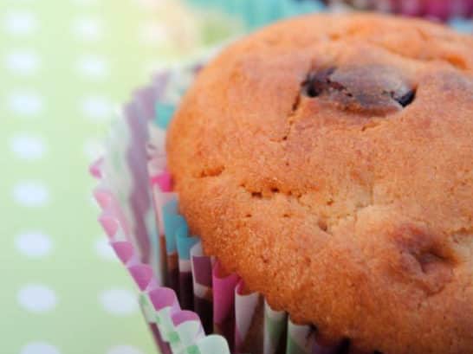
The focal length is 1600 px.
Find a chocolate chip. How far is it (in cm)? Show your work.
Position in the image: (360, 88)
Edges: (303, 81), (414, 94)
Span in the image = √((414 - 303)² + (94 - 81)²) = 112 px
Actual span ≈ 1.4 cm
Depth = focal length · actual span / span in the image = 1600 · 1.4 / 112 = 20.0 cm
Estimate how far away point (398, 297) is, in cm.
18.8
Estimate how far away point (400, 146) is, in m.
0.196
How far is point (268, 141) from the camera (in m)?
0.199
